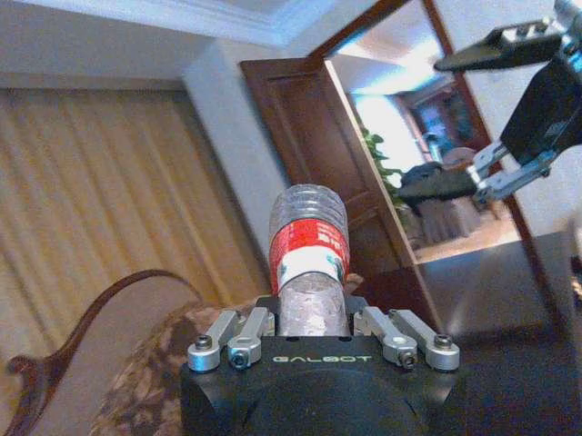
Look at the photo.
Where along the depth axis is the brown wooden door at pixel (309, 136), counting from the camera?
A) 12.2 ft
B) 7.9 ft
B
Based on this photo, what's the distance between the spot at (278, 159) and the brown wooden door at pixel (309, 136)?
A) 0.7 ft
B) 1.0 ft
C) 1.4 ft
B
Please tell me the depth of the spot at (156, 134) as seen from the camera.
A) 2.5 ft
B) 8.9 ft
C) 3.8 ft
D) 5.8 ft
B
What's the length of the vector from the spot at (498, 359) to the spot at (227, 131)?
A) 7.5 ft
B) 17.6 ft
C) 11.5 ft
A
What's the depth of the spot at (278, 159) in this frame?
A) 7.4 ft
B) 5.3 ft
A
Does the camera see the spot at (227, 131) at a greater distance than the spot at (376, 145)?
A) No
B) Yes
A
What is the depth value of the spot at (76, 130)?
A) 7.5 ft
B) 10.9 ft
A
